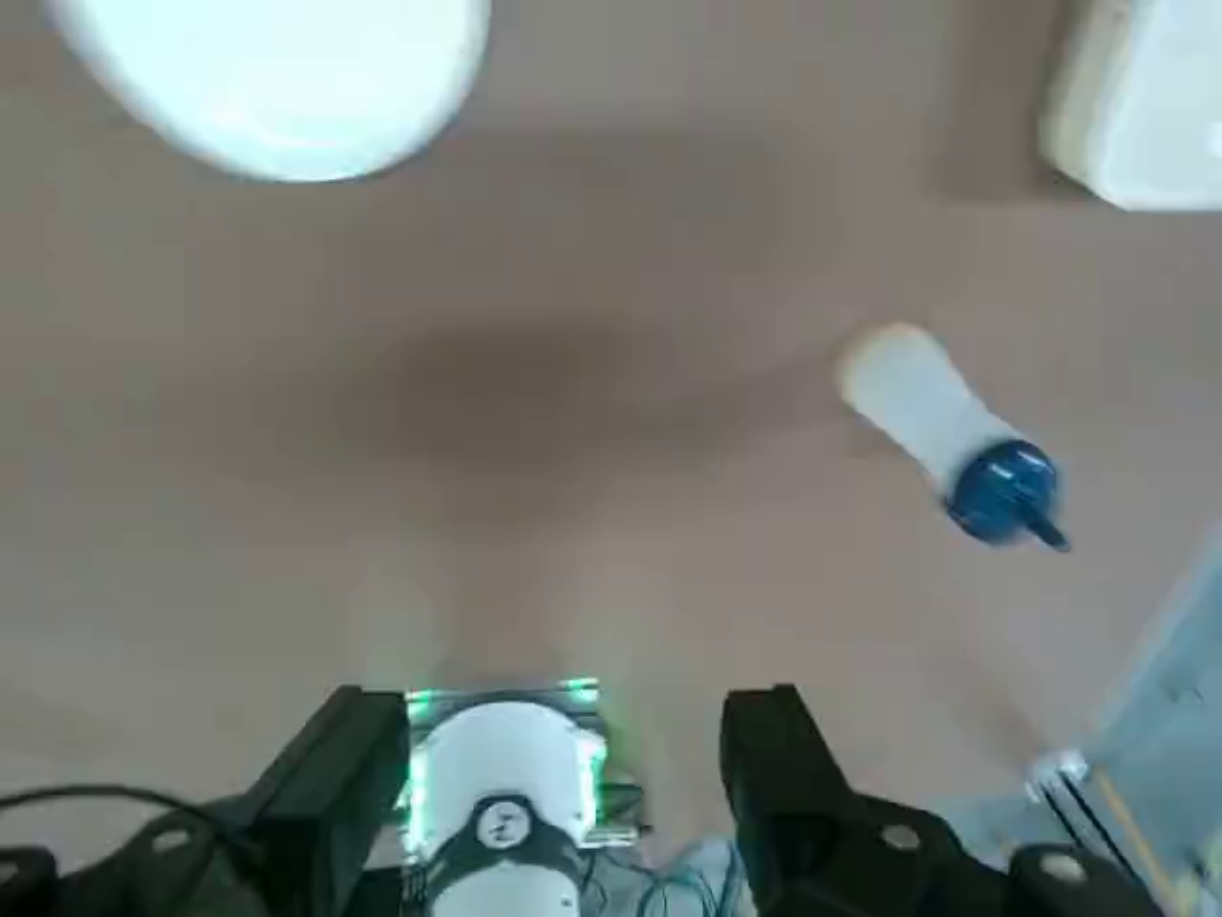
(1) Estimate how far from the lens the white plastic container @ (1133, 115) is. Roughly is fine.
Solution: 15 inches
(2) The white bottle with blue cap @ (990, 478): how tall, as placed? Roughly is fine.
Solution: 7 inches
